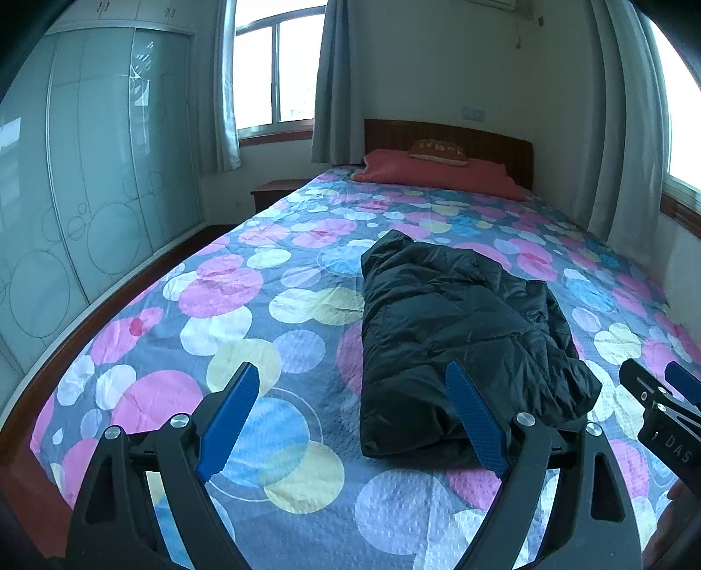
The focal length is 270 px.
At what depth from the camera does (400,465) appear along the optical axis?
0.717 feet

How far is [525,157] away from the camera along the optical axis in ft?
4.745

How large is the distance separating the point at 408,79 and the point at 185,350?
2033 millimetres

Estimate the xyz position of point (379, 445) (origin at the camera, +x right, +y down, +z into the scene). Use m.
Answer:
(0.023, 0.130, 0.202)

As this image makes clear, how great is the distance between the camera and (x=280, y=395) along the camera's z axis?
0.290 metres

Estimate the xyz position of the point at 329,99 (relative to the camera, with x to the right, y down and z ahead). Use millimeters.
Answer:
(-161, -1313, 1483)

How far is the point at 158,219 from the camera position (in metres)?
1.729

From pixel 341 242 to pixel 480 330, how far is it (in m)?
0.474

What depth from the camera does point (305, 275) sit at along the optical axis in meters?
0.514

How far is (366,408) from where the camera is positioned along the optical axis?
22.8 cm

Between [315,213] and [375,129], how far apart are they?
1.162 meters

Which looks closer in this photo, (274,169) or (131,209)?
(131,209)

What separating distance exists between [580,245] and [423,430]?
1002 millimetres

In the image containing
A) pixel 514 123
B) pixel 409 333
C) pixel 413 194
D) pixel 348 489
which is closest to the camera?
pixel 348 489

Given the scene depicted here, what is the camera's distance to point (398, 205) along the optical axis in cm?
96.1

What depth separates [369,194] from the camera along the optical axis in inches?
44.81

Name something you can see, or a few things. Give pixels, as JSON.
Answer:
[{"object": "frosted wardrobe", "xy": [88, 176]}]

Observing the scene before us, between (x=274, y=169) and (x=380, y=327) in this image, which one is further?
(x=274, y=169)
